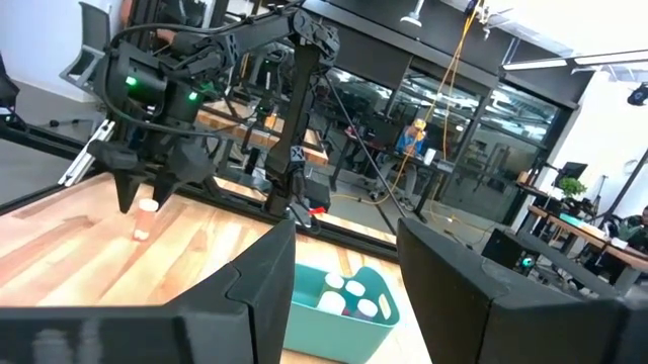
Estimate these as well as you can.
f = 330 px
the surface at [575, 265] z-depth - 2.735m
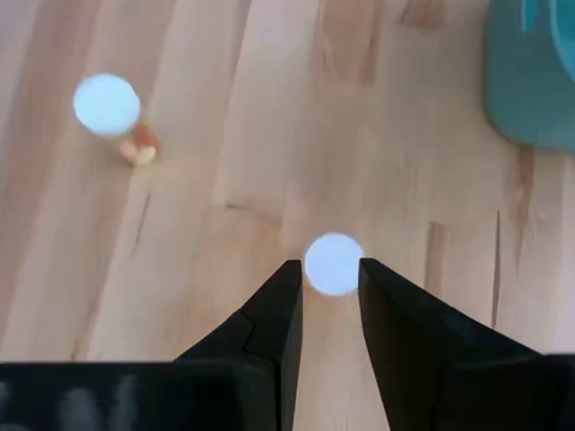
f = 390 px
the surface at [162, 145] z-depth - 0.223m
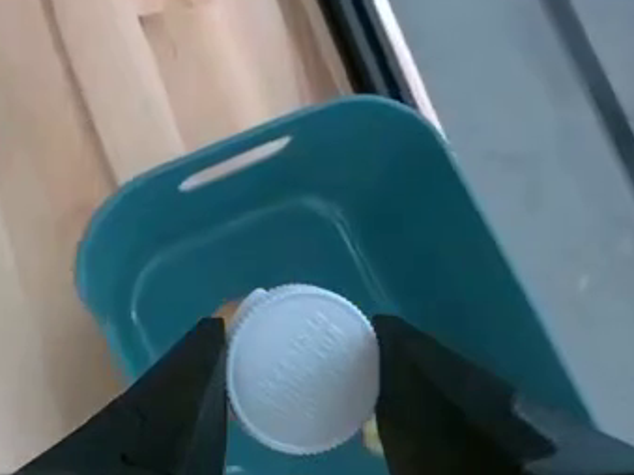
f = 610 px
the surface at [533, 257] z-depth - 1.255m
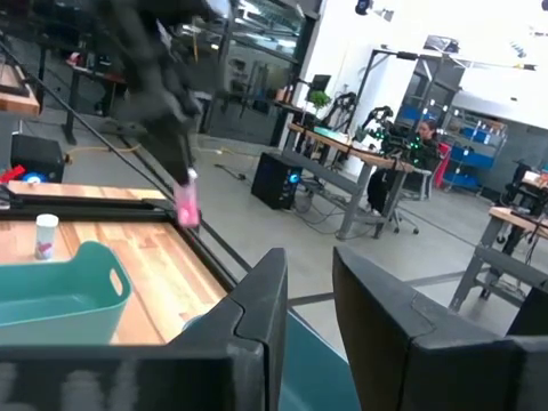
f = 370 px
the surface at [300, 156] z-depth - 3.682m
